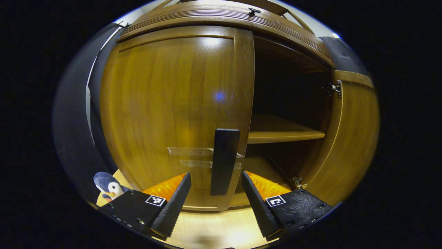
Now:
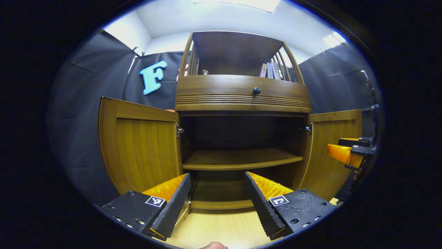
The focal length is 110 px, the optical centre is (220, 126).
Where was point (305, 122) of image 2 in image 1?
[330, 79]
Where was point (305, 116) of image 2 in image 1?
[329, 70]
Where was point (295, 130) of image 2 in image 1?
[311, 92]
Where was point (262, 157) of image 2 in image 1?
[263, 125]
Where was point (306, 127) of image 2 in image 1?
[332, 86]
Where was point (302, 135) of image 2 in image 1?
[324, 99]
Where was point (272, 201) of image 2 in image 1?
on the gripper
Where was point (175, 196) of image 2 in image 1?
on the gripper
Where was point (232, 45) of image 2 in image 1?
out of view
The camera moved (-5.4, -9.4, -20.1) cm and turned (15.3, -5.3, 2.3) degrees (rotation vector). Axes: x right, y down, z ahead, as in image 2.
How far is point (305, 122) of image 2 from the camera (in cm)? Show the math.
In image 1: (330, 79)
Lens distortion: too large to triangulate
Depth ≈ 36.2 cm
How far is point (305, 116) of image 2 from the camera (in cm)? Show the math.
In image 1: (329, 70)
Lens distortion: too large to triangulate
Depth ≈ 34.8 cm
